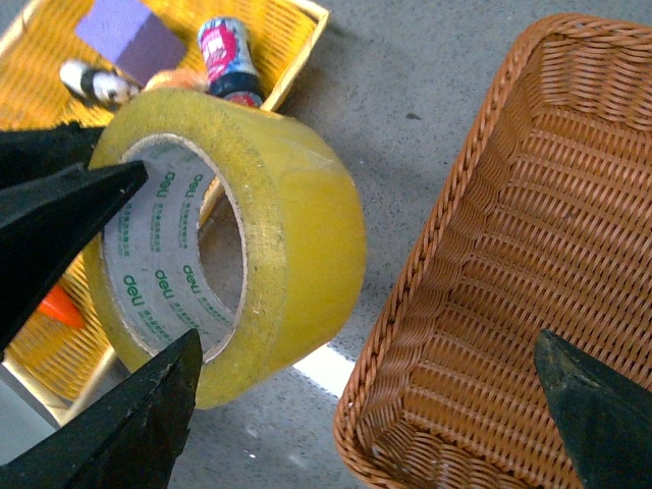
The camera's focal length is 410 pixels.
Operator: Euclidean distance, fingertips → the tape at (290, 193)? Measure in m.
Robot: approximately 0.047m
Operator: How far are the fingers' ends from the basket at (535, 239)? Measure in m.
Robot: approximately 0.257m
